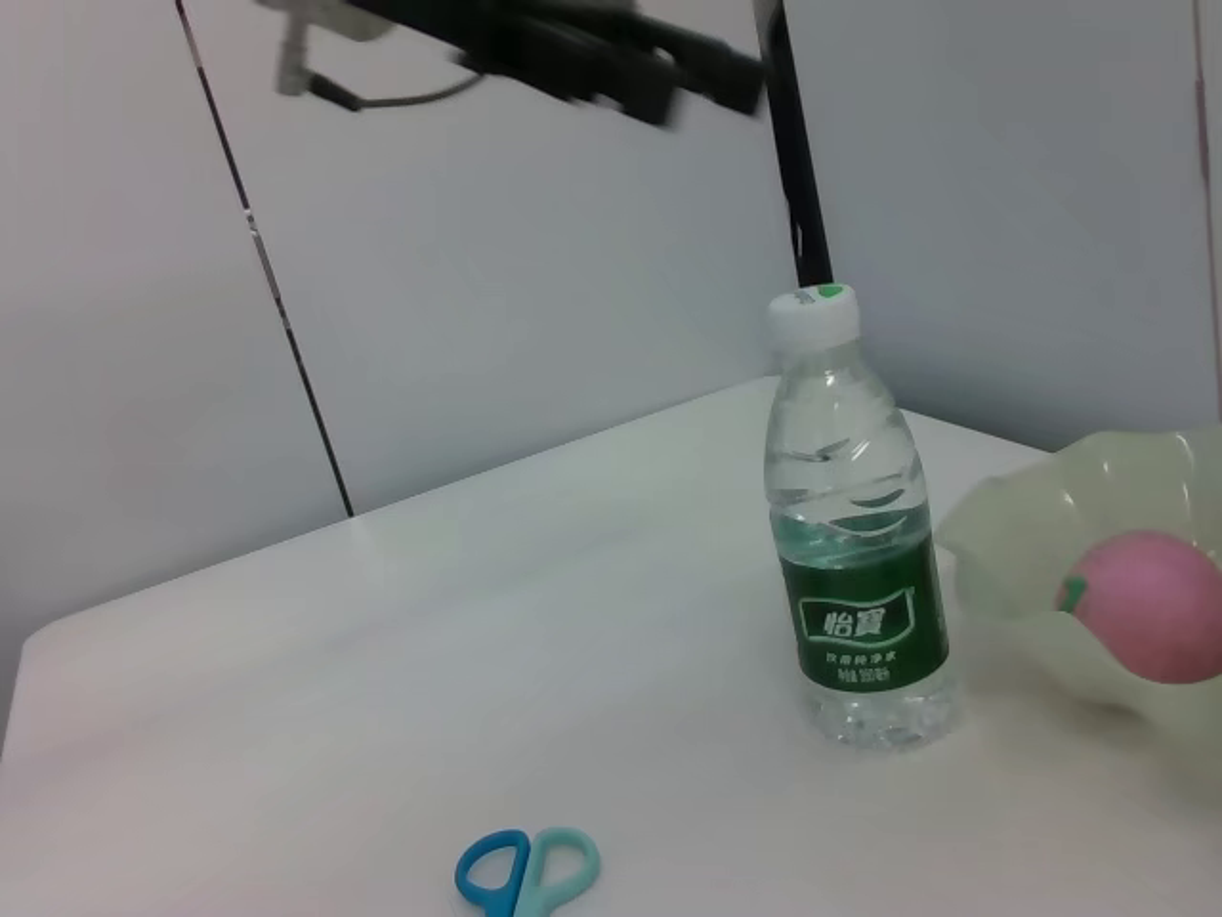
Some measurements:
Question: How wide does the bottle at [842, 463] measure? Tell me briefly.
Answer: 5.7 centimetres, roughly.

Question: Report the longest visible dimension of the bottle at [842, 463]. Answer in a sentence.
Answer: It's about 17.9 centimetres long.

